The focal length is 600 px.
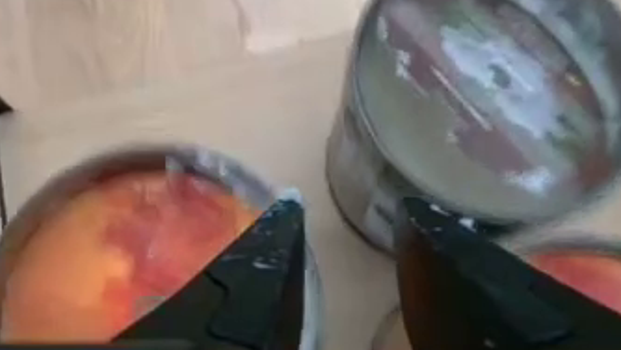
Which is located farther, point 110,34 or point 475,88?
point 110,34

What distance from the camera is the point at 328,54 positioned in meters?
0.248

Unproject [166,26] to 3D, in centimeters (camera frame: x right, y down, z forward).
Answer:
(-10.0, -10.2, 40.4)

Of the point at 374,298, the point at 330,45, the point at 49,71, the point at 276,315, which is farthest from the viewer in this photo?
the point at 49,71

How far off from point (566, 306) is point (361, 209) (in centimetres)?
12.9

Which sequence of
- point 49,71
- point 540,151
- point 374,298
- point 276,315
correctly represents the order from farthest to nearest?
1. point 49,71
2. point 374,298
3. point 540,151
4. point 276,315

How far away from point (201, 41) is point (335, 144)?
0.745ft

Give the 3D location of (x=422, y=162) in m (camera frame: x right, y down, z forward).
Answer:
(0.026, -0.003, 0.144)

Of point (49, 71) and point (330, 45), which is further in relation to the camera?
point (49, 71)

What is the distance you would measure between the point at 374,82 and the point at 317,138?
90 millimetres

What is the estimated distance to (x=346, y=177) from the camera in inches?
7.55

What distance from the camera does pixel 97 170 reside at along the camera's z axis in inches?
5.77

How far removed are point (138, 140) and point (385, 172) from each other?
12.1cm

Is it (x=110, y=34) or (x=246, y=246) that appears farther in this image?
(x=110, y=34)

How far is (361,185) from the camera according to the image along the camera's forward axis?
0.177 m

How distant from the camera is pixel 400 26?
0.154 meters

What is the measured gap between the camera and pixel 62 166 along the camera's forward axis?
0.229 metres

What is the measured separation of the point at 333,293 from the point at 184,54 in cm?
23.5

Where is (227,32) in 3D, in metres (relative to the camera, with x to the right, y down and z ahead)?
(-0.057, -0.098, 0.405)

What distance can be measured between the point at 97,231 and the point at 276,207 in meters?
0.063

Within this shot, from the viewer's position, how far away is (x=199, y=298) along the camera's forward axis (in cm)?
6.8

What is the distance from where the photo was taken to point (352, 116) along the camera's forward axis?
155 mm

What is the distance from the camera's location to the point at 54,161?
229 millimetres
